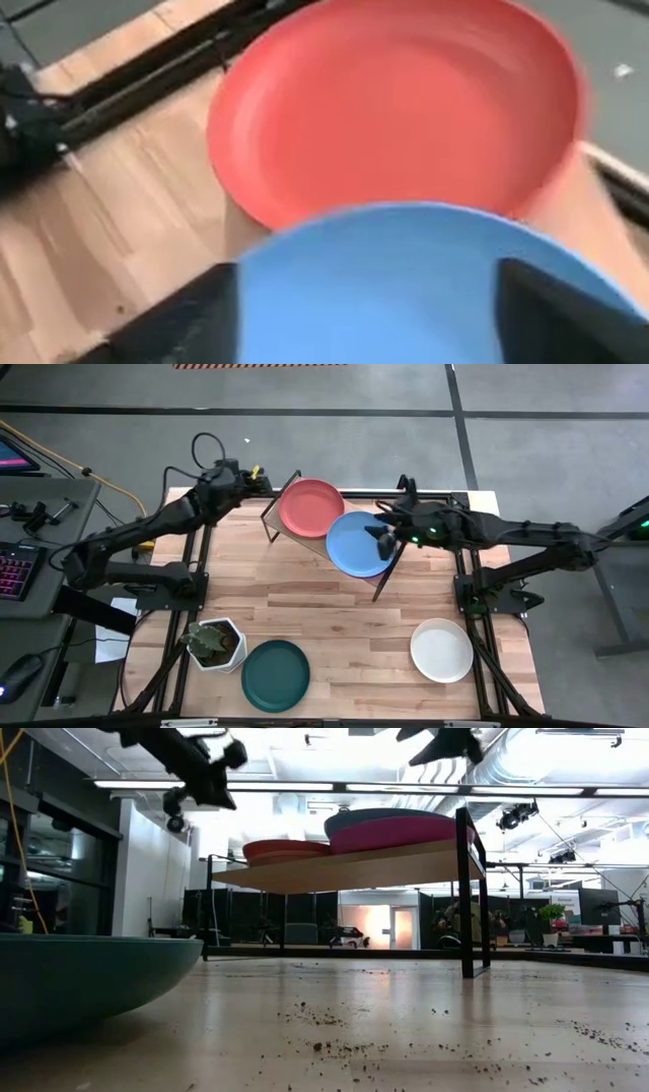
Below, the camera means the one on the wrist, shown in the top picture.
(1) Is it a move to the right to line the TCP up with the blue plate near (376, 351)? Return a boolean.
Solution: True
(2) Please tell me if, in the camera image, the end effector must shift up or down to be aimed at the blue plate near (376, 351). Reply in plain English.
Solution: In the camera picture, the vertical way to aim at the blue plate near (376, 351) is down.
(3) Please tell me the depth of the blue plate near (376, 351) as seen from the camera. Reply in plain English.
Solution: The depth of the blue plate near (376, 351) is 24.7 centimeters.
